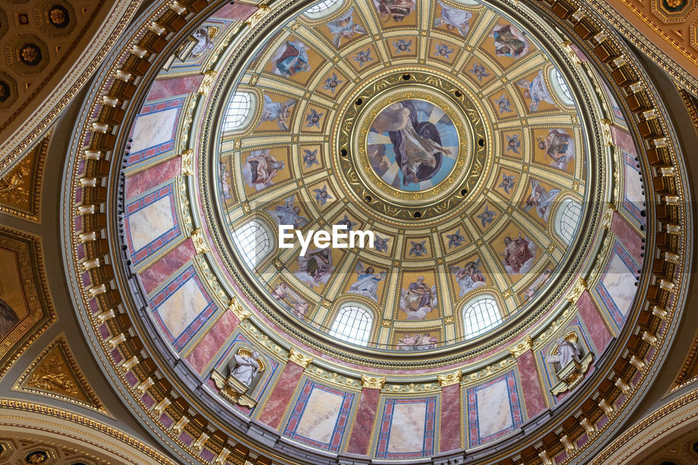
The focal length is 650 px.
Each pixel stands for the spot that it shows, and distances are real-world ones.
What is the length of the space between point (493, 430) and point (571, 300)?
5.26 meters

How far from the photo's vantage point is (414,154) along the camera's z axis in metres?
31.0

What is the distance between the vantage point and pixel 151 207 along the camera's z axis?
21.7 metres

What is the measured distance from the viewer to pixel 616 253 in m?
20.3

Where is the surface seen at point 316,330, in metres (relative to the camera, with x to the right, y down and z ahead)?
(-1.21, 3.74, 25.04)

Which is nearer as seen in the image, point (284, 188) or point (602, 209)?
point (602, 209)

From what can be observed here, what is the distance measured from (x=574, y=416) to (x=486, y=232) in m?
13.0

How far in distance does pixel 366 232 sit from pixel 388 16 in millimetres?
9811

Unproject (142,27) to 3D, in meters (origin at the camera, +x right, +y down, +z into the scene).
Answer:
(-4.56, -4.56, 15.01)

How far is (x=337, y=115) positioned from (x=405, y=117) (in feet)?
10.5

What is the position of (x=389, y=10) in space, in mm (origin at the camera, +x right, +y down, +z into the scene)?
(1765, -9582, 28299)

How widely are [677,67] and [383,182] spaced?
20445 mm

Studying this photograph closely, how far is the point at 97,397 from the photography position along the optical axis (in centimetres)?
1742

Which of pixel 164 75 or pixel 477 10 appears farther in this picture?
pixel 477 10

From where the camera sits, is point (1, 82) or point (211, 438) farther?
point (211, 438)

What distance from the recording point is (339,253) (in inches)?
1181

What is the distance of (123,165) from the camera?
1831 cm

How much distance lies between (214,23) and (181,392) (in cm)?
1060

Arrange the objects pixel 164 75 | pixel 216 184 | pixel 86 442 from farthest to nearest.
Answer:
pixel 216 184
pixel 164 75
pixel 86 442

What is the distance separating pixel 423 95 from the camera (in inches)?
1209

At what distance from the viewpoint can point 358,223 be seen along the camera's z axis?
3131cm

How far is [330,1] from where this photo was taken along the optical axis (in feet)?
87.4

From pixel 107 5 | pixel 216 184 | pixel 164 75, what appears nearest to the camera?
pixel 107 5
